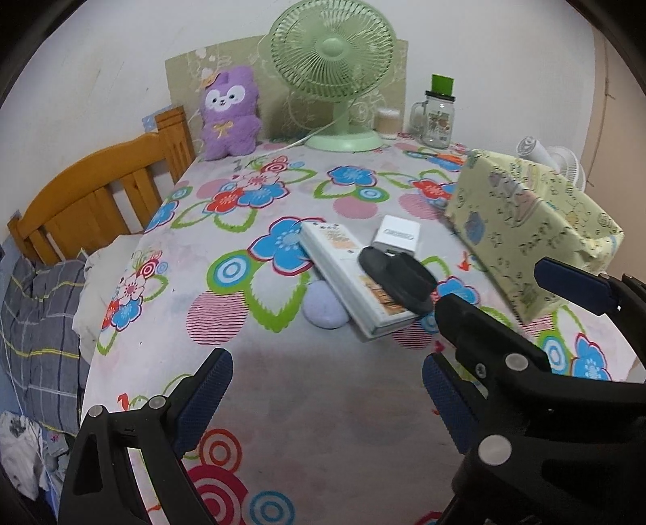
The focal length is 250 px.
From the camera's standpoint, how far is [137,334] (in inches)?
6.85

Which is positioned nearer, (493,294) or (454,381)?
(454,381)

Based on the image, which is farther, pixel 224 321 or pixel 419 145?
pixel 419 145

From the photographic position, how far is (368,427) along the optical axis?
13.1 cm

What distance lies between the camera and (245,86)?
0.382 m

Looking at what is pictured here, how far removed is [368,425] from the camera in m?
0.132

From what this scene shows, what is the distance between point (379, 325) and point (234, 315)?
113 mm

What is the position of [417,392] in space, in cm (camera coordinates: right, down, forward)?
(6.0, 7.2, 14.4)

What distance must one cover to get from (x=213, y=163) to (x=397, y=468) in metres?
0.567

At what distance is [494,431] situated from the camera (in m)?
0.036

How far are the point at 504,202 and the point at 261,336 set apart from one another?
0.756 ft

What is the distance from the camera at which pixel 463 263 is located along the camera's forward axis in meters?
0.223

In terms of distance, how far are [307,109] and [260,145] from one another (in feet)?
0.504

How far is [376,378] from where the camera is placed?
153mm

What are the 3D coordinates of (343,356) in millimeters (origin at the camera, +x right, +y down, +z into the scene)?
(12, 51, 165)

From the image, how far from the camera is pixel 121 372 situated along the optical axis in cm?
14.8

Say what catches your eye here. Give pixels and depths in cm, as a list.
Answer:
- pale lilac disc (324, 304): 18.3 cm

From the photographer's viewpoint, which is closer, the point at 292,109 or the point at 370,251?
the point at 370,251
